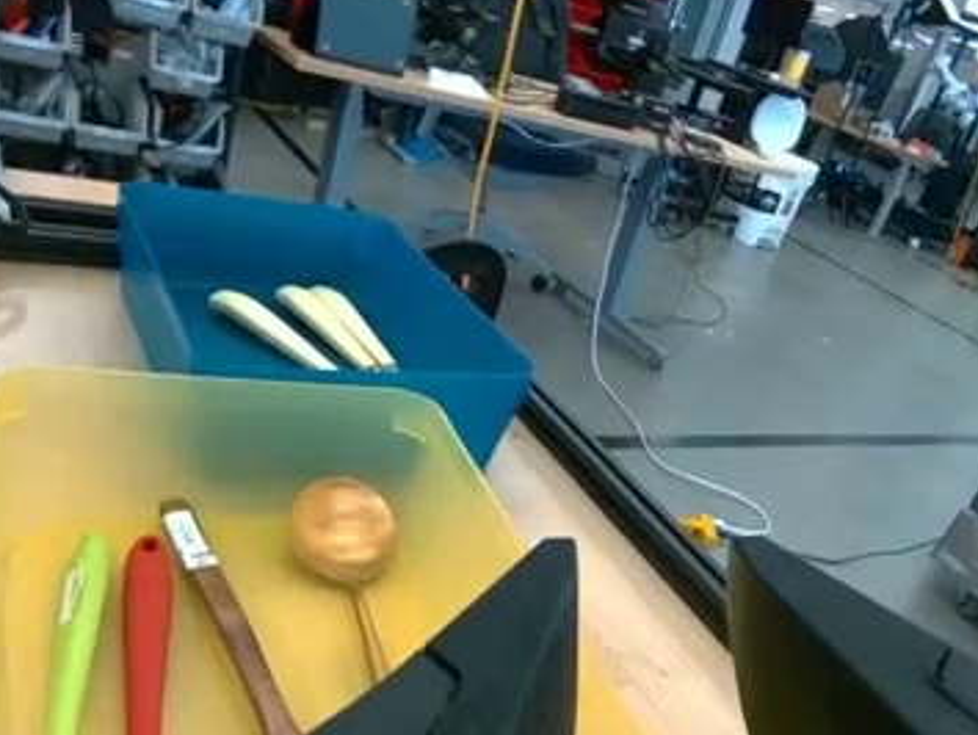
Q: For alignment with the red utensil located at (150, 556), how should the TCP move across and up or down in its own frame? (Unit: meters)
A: Left: 0.18 meters, down: 0.12 meters.
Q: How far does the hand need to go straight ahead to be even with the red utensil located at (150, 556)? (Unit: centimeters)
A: 21 centimeters.
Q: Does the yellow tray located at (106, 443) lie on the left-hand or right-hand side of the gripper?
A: Left.
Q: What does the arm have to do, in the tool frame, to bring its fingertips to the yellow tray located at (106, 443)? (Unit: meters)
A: Left: 0.20 meters, down: 0.08 meters, forward: 0.25 meters.
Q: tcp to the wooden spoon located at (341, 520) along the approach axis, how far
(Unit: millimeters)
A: 256 millimeters.
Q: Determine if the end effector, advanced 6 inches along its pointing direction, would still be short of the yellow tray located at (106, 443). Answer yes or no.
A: Yes.
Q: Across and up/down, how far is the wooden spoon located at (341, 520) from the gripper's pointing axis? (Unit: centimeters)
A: Left: 11 centimeters, down: 13 centimeters.
